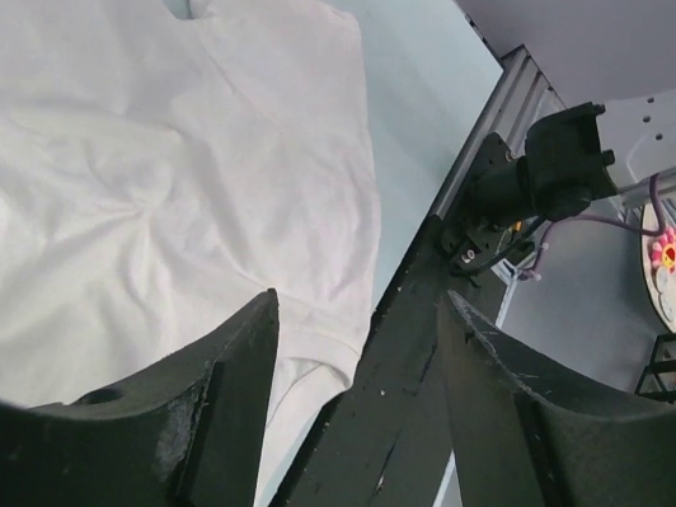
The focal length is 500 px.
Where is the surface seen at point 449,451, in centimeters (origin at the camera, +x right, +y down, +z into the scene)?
(9.4, 16.8, 41.9)

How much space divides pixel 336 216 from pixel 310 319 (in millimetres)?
92

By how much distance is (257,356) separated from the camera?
4.79 inches

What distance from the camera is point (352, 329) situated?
385 mm

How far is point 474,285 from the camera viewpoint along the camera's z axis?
0.493 meters

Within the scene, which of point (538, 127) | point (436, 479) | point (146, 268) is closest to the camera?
point (146, 268)

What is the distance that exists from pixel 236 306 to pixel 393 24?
14.47 inches

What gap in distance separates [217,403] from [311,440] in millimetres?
280

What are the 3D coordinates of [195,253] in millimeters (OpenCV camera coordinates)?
(-93, 0, 330)

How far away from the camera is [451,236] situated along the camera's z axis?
483 millimetres

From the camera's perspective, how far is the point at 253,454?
11.9cm

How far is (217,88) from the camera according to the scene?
1.215 ft

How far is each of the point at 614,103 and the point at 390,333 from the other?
27.0 cm

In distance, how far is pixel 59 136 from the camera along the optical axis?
29.9cm

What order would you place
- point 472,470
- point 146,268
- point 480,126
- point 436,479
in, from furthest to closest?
1. point 480,126
2. point 436,479
3. point 146,268
4. point 472,470

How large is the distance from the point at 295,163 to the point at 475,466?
0.325 meters

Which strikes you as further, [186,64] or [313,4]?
[313,4]

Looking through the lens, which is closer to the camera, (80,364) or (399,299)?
(80,364)

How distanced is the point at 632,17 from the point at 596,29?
0.143 ft

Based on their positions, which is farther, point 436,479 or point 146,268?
point 436,479

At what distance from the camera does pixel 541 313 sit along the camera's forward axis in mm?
556

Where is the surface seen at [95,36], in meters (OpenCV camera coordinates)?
(-0.159, -0.143, 0.329)

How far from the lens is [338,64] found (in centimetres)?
45.9
